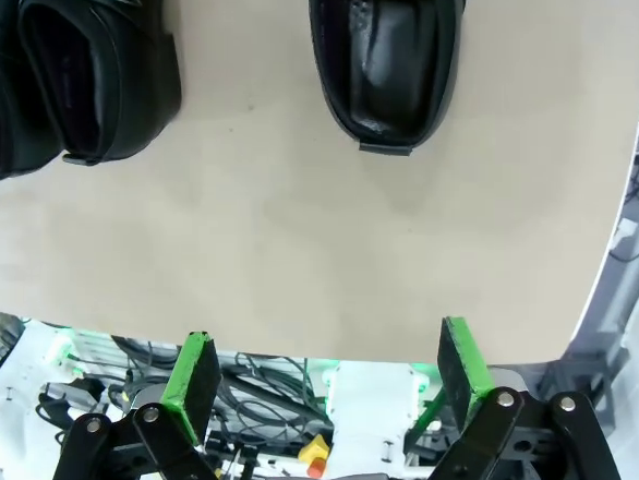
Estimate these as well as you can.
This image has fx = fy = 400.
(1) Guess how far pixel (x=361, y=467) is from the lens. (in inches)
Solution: 19
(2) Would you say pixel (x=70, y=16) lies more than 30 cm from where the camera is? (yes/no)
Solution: no
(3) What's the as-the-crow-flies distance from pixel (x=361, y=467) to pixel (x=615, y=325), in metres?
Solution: 1.61
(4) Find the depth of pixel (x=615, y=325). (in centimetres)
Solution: 142
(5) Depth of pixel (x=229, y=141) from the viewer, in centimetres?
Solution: 30
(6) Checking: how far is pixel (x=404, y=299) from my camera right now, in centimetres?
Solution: 36
